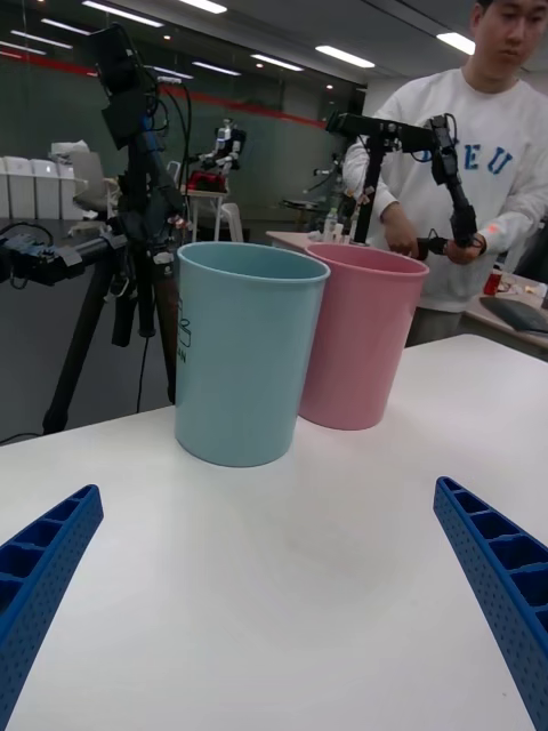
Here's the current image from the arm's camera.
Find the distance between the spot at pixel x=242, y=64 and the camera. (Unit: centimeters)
About 470.1 centimeters
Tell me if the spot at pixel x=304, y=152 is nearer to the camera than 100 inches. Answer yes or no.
No
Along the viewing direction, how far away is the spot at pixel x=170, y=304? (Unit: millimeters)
About 590 millimeters
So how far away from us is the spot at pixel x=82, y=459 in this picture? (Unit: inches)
About 17.6 inches
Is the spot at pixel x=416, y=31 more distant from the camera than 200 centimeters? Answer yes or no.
Yes
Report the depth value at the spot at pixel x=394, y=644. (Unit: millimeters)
About 328 millimeters
